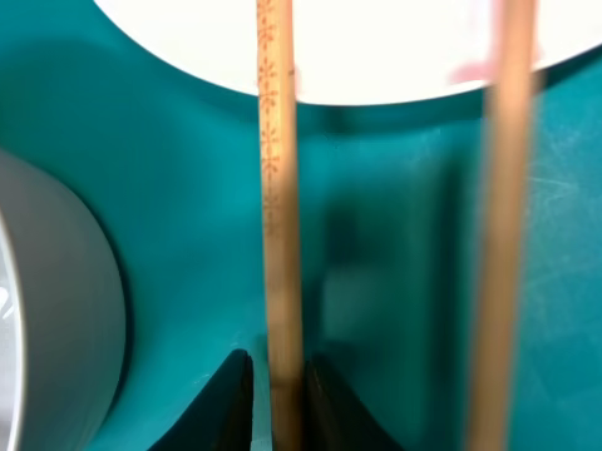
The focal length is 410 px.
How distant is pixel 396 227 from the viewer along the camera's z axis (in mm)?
103

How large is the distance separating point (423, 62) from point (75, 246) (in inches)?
3.74

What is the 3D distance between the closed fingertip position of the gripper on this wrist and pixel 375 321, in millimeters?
28

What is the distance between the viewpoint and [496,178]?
0.10 metres

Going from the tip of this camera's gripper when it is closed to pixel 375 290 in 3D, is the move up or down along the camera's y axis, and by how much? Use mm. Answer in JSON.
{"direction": "up", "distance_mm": 18}

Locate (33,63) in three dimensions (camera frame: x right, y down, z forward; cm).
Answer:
(-9.1, -5.5, 13.2)

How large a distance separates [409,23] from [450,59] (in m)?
0.01

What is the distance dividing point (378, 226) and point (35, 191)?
8.3 cm

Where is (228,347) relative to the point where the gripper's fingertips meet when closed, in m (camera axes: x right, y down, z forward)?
(-0.014, -0.001, 0.015)

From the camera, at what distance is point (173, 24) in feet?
0.34

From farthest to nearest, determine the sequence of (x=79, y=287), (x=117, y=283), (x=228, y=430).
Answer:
1. (x=117, y=283)
2. (x=79, y=287)
3. (x=228, y=430)

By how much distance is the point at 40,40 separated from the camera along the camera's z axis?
13.2 cm

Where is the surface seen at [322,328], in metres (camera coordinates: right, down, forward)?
(0.005, 0.026, 0.105)

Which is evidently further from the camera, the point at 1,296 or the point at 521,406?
the point at 1,296

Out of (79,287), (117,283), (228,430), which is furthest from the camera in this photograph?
(117,283)

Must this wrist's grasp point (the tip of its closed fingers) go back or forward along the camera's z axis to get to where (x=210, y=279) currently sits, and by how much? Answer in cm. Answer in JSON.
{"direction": "forward", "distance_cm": 1.8}

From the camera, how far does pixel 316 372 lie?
8.1 centimetres

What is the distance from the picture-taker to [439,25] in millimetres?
99

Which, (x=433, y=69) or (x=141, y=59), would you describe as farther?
(x=141, y=59)

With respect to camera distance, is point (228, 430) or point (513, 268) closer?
point (228, 430)

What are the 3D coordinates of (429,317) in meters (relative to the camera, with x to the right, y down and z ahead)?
(0.031, 0.022, 0.100)

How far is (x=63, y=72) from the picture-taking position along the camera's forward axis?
0.423 feet

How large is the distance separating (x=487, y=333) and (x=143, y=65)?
0.396 feet

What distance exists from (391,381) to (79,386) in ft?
0.24

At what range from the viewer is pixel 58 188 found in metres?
0.11

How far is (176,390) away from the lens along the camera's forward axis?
0.369 feet

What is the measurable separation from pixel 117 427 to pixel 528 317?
0.375 ft
